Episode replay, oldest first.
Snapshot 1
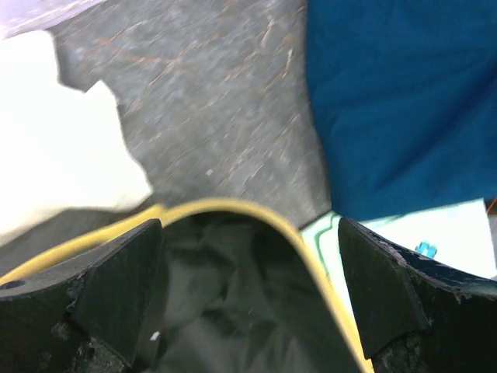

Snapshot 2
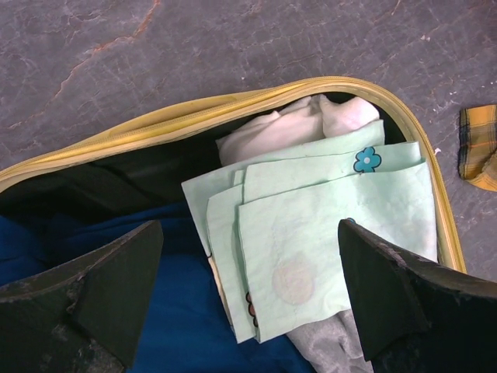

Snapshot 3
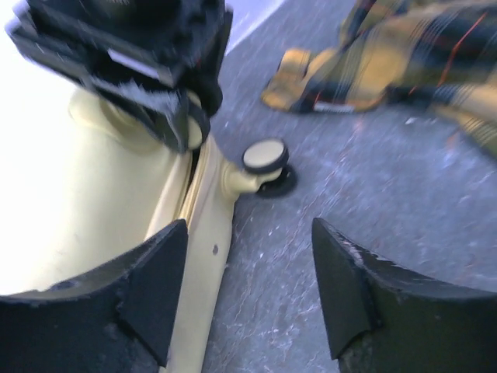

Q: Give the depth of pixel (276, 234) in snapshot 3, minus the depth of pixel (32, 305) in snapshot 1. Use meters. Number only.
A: 0.278
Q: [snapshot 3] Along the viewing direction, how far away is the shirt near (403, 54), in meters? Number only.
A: 0.323
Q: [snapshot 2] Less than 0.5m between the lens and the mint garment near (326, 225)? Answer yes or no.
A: Yes
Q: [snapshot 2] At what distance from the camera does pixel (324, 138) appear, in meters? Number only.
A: 0.265
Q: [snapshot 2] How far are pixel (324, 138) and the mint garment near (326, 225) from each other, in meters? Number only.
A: 0.075
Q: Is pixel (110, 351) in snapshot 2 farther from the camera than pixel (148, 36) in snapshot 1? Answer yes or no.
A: No
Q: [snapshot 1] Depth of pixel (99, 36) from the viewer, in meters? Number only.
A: 0.333
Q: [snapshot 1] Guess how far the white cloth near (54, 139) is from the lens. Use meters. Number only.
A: 0.294
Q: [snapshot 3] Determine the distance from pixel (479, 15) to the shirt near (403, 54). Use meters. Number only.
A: 0.067
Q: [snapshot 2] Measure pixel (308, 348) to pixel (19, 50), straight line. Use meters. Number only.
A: 0.418
